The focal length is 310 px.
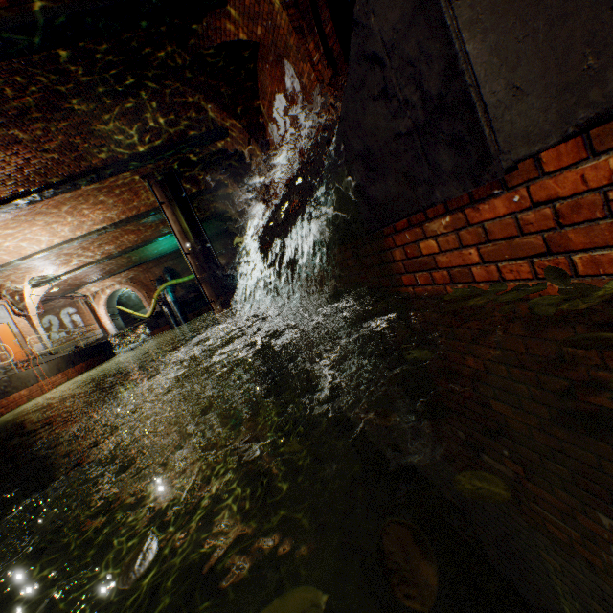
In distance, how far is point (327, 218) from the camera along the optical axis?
14.6ft

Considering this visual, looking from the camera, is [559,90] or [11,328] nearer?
[559,90]

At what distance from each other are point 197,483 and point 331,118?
10.2 m

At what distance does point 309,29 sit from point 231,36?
211 cm

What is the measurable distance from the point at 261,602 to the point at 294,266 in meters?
5.24

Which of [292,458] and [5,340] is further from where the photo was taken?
[5,340]

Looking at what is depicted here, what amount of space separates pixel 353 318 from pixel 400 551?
12.2ft

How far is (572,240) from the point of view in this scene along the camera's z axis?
3.64ft

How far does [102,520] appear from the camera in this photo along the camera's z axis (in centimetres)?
912

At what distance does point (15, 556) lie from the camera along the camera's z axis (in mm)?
8211

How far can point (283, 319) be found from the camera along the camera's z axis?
9547mm

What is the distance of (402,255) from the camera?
6.96 feet

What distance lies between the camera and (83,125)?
25.6ft

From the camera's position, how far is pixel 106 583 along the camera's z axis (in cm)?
682

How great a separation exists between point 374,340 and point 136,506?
32.5 ft

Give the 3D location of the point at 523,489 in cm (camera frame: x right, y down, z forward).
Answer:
(146, 123, 206)

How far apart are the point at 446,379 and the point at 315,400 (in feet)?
23.0

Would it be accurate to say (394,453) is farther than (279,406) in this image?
No

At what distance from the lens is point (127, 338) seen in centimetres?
2611

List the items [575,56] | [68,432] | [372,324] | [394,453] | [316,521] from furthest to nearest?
[68,432] → [316,521] → [394,453] → [372,324] → [575,56]

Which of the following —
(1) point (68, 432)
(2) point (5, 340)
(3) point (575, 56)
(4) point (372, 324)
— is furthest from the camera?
(2) point (5, 340)

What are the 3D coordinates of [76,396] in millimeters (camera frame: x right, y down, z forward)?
(-11133, 4328, 14812)

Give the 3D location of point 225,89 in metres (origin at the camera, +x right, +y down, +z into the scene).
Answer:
(-2.30, -6.18, 8.73)
